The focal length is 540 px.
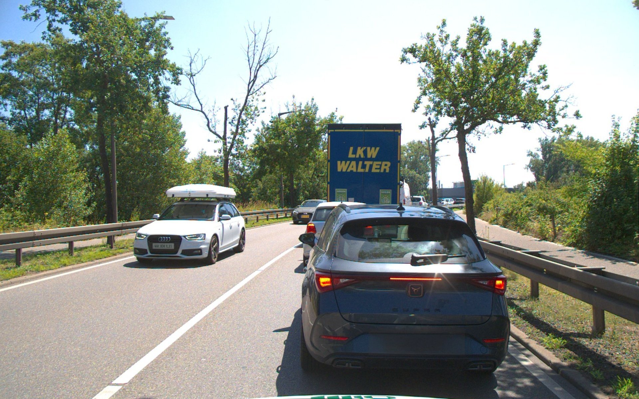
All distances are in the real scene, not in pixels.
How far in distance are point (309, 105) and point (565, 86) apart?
26.3 metres

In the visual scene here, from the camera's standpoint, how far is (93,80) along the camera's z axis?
50.8ft

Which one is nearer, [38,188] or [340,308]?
[340,308]

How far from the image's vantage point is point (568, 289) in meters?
5.88

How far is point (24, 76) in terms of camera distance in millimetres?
41621

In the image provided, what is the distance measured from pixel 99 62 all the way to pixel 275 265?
783cm

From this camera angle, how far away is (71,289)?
8.79 meters

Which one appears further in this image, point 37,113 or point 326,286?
point 37,113

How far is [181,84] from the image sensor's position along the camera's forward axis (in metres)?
18.0

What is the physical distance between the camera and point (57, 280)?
968 centimetres

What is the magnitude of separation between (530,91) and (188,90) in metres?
17.3

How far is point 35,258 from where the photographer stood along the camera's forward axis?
12885 millimetres

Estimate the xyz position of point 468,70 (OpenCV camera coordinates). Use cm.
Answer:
(387, -323, 1445)

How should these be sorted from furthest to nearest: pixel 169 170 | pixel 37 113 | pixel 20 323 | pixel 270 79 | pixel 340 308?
pixel 37 113 > pixel 169 170 > pixel 270 79 > pixel 20 323 > pixel 340 308

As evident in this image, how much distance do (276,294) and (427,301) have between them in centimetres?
499

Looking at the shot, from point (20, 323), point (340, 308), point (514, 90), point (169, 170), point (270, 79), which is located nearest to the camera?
point (340, 308)

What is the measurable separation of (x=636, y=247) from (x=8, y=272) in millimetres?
12875

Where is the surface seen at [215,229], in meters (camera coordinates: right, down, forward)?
(-2.63, 0.77, 12.90)

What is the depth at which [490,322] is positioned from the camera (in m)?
3.80

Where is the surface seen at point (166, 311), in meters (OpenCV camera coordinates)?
(-2.11, 1.46, 7.15)

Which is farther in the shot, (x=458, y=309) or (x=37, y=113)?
(x=37, y=113)

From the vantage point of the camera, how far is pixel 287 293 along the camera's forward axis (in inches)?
352

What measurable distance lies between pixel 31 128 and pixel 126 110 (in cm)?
2537
